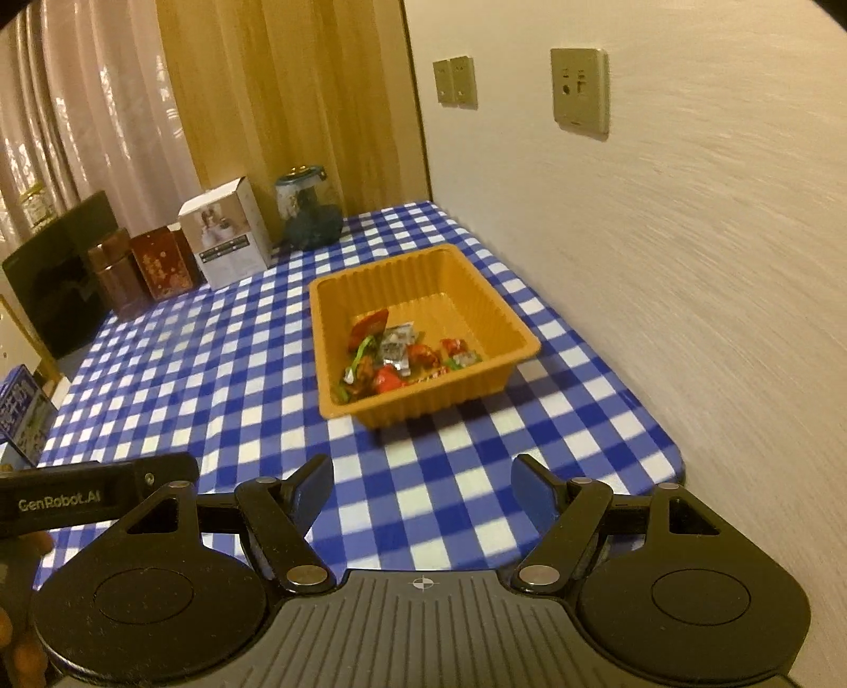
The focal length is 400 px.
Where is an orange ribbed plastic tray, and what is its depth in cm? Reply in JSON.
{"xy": [433, 287], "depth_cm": 57.0}
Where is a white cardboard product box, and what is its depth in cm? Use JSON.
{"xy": [222, 223], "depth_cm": 65.1}
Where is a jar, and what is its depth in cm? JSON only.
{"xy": [307, 201], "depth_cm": 70.8}
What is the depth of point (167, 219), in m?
1.410
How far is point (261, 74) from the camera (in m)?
0.594
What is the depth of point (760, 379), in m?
0.211
